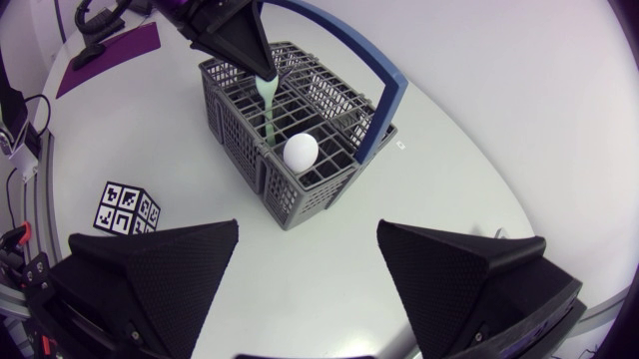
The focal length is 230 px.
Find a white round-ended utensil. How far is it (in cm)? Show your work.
Position in the image: (301, 151)
Edge pixels: (286, 141), (314, 163)
Span in the image = sqrt((314 - 286)^2 + (163 - 141)^2) = 36 px
Real span ≈ 2.8 cm
Distance = focal length * real span / span in the image = 230 * 2.8 / 36 = 17.9 cm
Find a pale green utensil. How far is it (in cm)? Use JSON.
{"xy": [267, 100], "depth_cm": 21.0}
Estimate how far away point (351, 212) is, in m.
0.315
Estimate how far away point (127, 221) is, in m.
0.177
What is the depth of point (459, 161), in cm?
44.6
